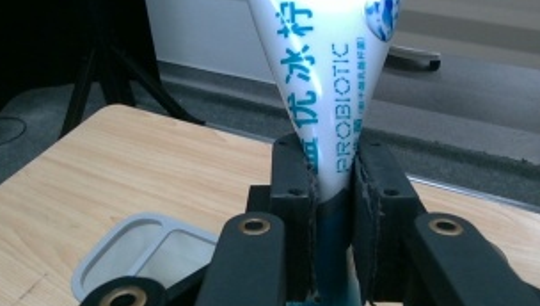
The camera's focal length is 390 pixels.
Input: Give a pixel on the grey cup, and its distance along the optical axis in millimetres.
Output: not in the image
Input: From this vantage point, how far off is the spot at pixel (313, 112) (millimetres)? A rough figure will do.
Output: 85 millimeters
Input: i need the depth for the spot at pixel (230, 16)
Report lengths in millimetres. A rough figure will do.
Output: 1467 millimeters
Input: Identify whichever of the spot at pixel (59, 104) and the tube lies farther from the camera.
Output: the spot at pixel (59, 104)
